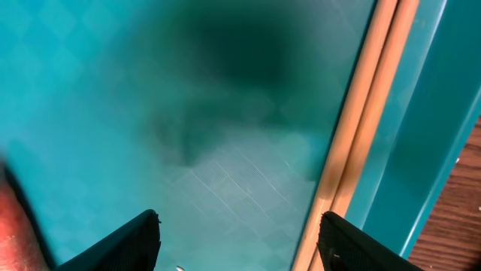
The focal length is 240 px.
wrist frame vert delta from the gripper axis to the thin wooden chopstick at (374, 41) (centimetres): up 6.6
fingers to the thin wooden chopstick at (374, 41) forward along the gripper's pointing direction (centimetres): 2.1
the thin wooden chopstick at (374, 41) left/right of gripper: right
